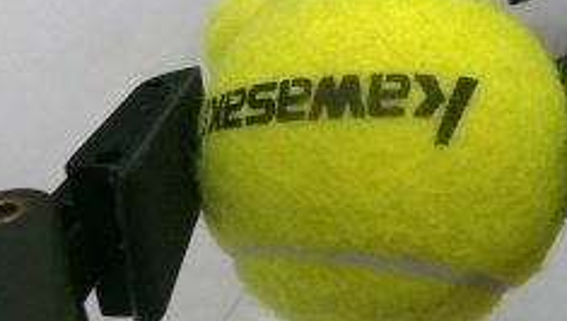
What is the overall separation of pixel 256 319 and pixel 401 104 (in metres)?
0.169

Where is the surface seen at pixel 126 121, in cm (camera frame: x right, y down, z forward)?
(-2.4, -0.6, 8.6)

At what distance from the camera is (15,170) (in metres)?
0.250

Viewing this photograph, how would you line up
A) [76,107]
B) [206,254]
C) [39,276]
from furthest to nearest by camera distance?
[76,107] → [206,254] → [39,276]

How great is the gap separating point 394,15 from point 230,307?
0.173 meters

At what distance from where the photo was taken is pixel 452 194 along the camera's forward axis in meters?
0.067

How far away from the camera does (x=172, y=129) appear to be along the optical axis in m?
0.089

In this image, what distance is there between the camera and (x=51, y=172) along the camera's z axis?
251 millimetres

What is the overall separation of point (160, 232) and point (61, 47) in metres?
0.251

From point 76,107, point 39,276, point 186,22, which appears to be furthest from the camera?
point 186,22

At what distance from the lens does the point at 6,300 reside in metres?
0.059

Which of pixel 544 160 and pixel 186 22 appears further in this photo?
pixel 186 22

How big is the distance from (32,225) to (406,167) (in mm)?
48

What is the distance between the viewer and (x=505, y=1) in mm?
376

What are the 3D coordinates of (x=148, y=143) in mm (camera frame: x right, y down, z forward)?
(-20, -3, 80)

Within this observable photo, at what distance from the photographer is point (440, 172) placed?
0.218 ft

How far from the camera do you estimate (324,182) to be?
0.069m

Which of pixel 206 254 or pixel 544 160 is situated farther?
pixel 206 254

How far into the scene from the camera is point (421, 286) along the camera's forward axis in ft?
0.233

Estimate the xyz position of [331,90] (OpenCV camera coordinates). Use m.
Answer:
(0.006, -0.009, 0.068)

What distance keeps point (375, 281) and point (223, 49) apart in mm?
191

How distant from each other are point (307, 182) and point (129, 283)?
3.1 centimetres
